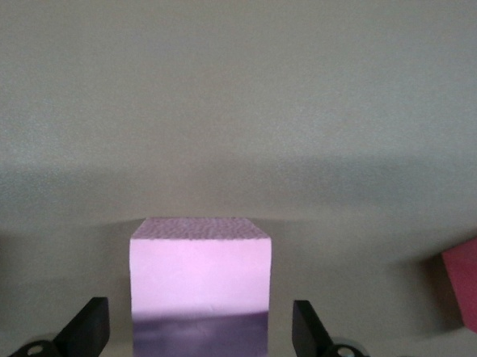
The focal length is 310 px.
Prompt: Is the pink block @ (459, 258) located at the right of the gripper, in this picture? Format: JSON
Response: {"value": true}

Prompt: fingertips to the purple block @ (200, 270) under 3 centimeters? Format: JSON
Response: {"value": false}

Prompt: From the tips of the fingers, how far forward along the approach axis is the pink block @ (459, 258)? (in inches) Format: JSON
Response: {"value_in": 1.5}

